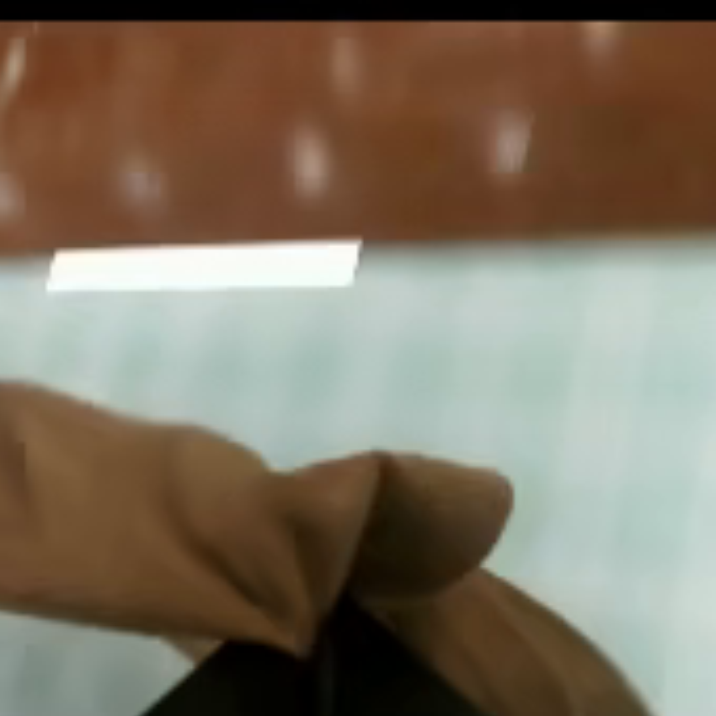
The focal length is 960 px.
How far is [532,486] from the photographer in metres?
0.561

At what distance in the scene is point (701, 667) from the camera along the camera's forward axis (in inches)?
19.41

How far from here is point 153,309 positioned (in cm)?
71.8

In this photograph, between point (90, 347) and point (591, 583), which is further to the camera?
point (90, 347)

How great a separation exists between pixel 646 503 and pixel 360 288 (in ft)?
0.765

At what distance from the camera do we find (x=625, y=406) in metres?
0.554

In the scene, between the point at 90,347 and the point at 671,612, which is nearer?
the point at 671,612

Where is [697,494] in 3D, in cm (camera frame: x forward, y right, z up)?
(52.7, 18.2, -7.4)

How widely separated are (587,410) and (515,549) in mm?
90

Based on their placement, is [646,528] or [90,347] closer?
[646,528]

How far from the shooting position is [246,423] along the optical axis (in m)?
0.652

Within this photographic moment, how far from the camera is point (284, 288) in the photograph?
0.678m

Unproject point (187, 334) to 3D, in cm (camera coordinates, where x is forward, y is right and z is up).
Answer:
(69.7, -12.4, 1.7)

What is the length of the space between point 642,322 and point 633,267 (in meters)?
0.037

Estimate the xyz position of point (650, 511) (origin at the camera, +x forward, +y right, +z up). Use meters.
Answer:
(0.531, 0.159, -0.084)

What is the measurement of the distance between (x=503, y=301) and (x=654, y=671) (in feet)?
0.768

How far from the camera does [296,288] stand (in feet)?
2.210

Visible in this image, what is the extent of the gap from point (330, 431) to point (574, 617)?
0.635 feet

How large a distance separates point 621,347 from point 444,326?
110mm

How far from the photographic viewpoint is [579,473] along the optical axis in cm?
55.4

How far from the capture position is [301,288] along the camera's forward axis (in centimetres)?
67.2
